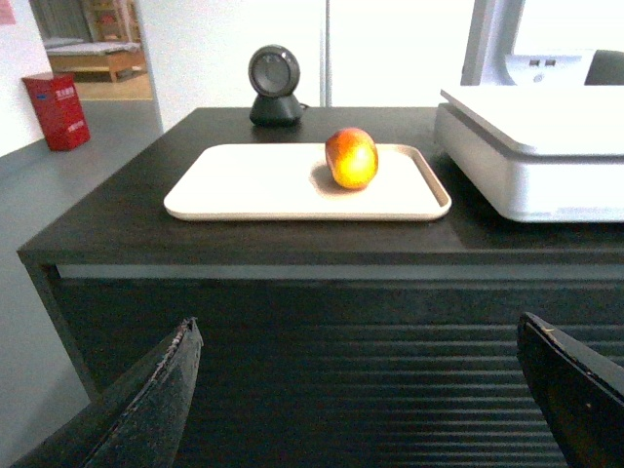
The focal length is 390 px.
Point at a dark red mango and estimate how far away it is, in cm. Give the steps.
Location: (351, 159)
Opposite edges: (329, 167), (377, 151)
Size in pixels = sqrt((377 - 329)^2 + (167 - 151)^2) = 51 px
True size: about 5.9 cm
Depth = focal length * true size / size in pixels = 390 * 5.9 / 51 = 45.1 cm
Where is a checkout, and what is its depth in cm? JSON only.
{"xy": [293, 245], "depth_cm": 36.5}
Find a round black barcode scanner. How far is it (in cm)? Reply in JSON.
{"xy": [274, 87], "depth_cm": 70.7}
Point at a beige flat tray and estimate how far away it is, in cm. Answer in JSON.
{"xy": [254, 186], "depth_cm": 47.9}
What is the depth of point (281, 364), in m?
0.414
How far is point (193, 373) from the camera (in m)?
0.098
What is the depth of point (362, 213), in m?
0.397
